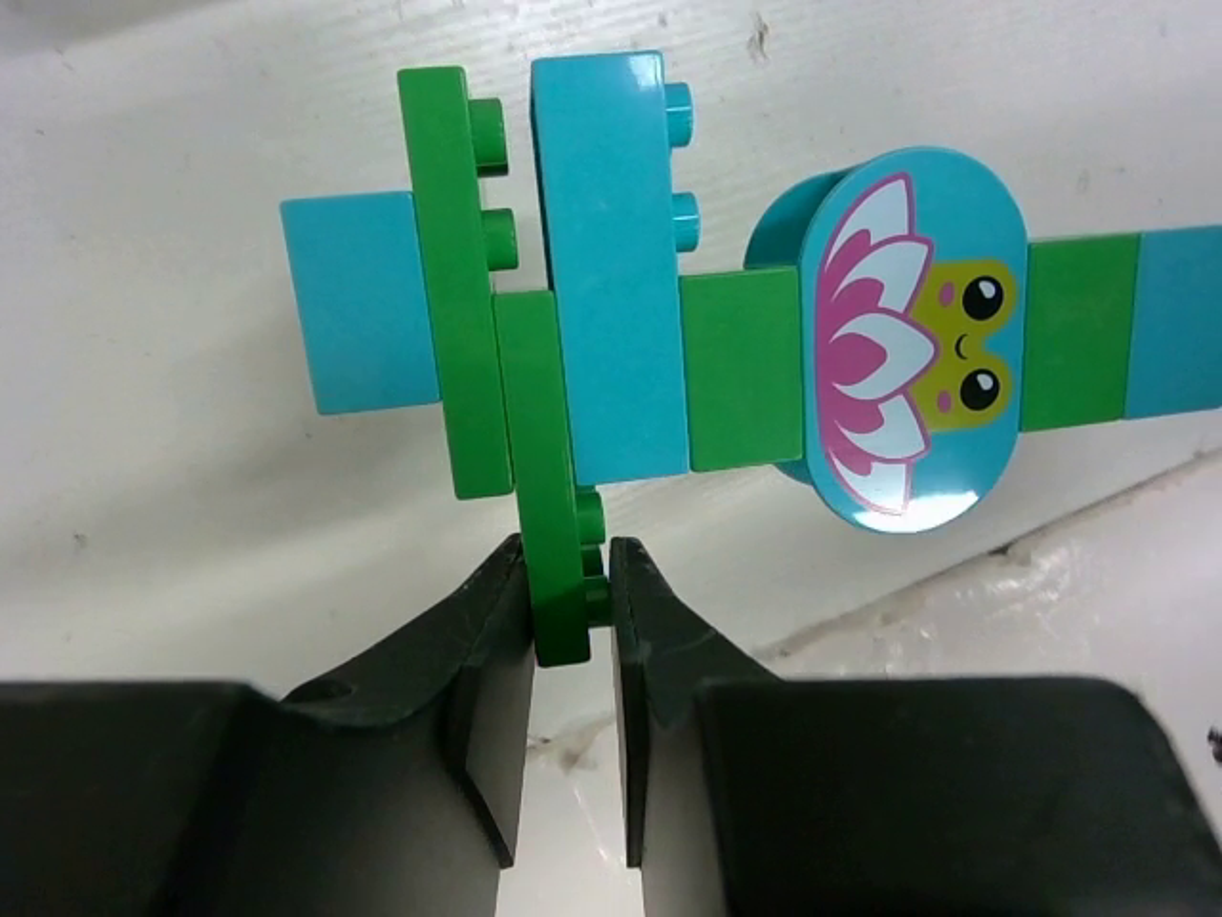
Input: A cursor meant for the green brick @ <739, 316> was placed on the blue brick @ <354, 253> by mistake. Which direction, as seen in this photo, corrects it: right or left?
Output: right
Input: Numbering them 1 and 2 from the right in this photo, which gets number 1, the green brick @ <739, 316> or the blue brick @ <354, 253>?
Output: the green brick
